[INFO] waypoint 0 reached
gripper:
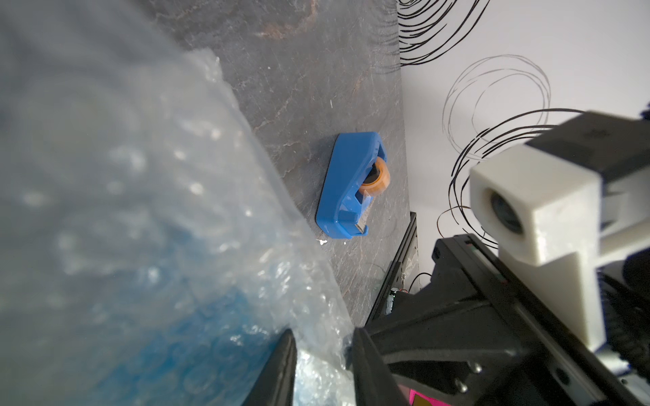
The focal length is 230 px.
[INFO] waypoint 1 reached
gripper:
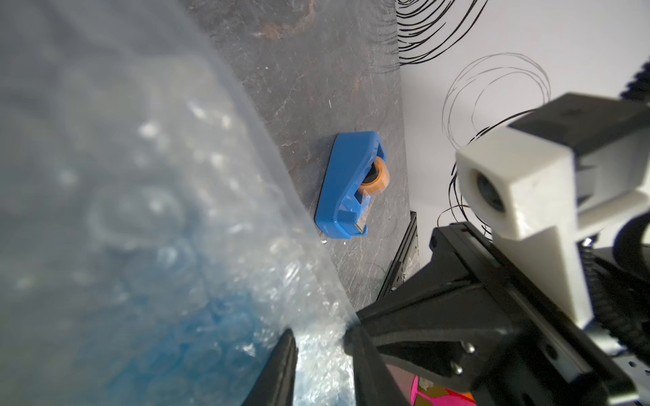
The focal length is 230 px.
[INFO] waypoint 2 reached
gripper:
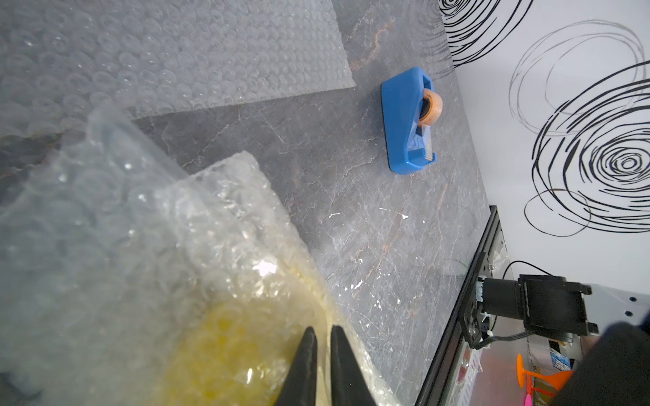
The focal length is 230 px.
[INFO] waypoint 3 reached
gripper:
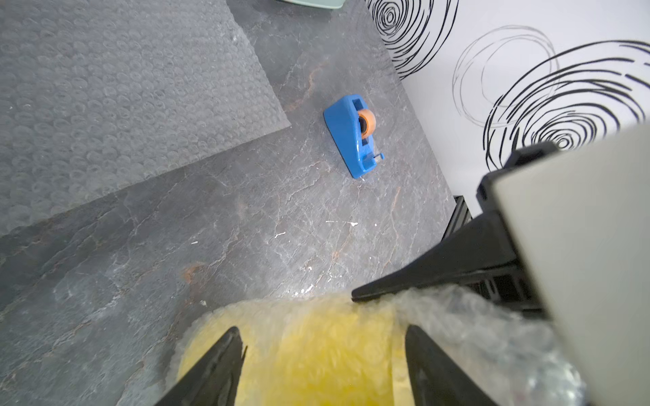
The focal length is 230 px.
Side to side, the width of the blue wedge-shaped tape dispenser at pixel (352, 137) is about 0.07 metres.
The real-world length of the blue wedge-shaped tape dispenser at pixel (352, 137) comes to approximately 0.12 metres.
